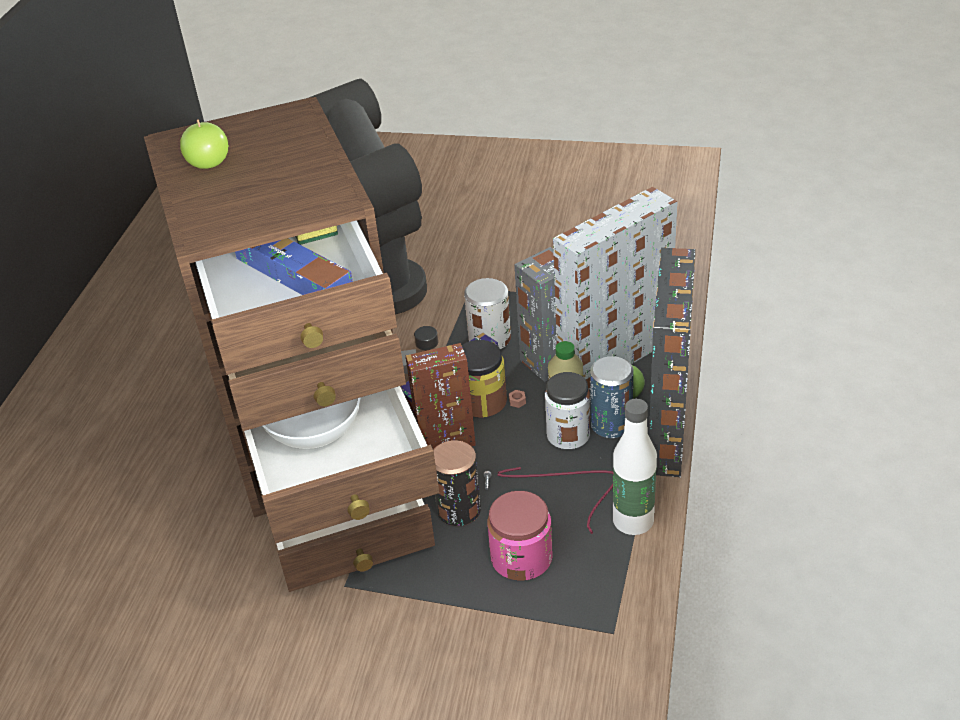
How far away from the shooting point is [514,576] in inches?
65.40

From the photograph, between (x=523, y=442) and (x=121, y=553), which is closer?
(x=121, y=553)

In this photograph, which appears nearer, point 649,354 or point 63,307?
point 649,354

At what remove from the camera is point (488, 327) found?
6.562 ft

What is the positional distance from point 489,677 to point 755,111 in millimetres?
2988

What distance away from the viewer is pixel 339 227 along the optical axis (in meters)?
1.656

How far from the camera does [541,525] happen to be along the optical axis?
161.5 cm

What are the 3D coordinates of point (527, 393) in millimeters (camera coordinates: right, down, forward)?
(79, 56, 1958)

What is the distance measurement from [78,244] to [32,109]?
283 mm

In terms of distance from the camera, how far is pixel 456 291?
2176 millimetres

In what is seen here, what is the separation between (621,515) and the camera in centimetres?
170.3

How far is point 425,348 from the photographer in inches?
80.89

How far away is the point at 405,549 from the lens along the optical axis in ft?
5.560

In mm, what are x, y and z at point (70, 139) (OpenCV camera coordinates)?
(-752, -405, 2170)

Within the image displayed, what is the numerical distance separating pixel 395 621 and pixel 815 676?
1.162 meters

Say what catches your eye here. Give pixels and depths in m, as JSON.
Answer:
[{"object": "box", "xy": [441, 395], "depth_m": 1.787}, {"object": "jar", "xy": [520, 535], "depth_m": 1.606}]

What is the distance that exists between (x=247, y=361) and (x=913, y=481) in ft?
6.254
